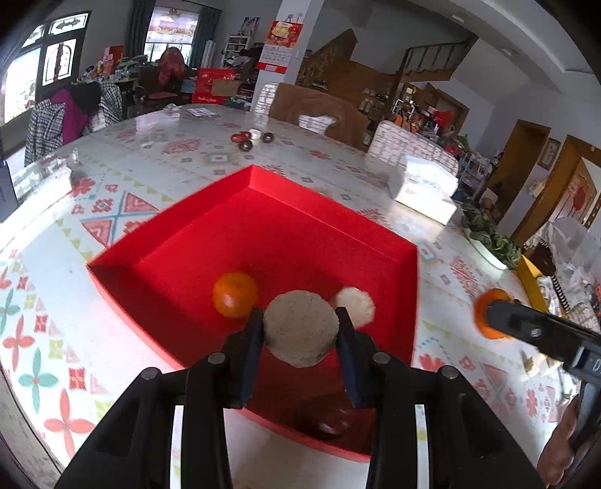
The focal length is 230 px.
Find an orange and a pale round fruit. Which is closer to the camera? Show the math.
Orange: at (234, 291), depth ≈ 14.8 cm
Pale round fruit: at (301, 323), depth ≈ 10.2 cm
Compare the depths: 10.2 < 14.8
Closer to the camera: pale round fruit
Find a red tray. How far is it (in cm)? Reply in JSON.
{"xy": [255, 221], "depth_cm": 24.8}
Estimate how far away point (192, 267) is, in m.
0.18
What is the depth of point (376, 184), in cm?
46.0
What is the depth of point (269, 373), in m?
0.14
